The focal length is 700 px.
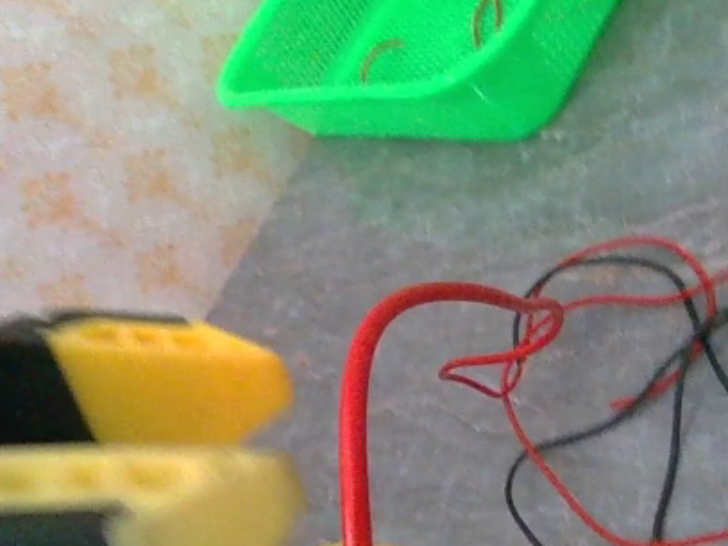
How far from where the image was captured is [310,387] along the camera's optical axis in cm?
50.8

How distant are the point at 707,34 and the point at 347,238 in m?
0.29

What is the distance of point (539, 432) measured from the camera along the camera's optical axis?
1.193 feet

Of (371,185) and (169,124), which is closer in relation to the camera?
(371,185)

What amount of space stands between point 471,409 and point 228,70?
1.404 feet

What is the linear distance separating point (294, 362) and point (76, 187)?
0.934ft

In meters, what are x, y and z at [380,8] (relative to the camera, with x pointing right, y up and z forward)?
(0.017, 0.272, 0.737)

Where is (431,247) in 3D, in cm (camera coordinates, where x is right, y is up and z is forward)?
(4.8, 1.7, 49.9)

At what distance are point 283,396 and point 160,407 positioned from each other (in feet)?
0.11

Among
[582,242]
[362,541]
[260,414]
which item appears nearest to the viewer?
[362,541]

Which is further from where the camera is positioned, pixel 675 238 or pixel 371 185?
pixel 371 185

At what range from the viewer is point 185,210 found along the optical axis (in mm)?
721

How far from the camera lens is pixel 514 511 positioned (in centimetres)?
34.7

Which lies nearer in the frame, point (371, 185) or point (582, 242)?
point (582, 242)

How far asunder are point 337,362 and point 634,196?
228mm

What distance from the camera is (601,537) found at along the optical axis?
1.027 feet

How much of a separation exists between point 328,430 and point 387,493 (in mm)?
76

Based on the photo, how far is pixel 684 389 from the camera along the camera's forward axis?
0.32 metres

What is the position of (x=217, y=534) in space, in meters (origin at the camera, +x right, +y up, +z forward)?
(-0.027, -0.048, 0.127)

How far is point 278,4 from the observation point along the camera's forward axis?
695mm

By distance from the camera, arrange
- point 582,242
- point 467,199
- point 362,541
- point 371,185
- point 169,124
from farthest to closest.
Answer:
point 169,124
point 371,185
point 467,199
point 582,242
point 362,541

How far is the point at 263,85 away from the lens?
2.274 ft

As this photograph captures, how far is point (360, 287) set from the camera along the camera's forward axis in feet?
1.74
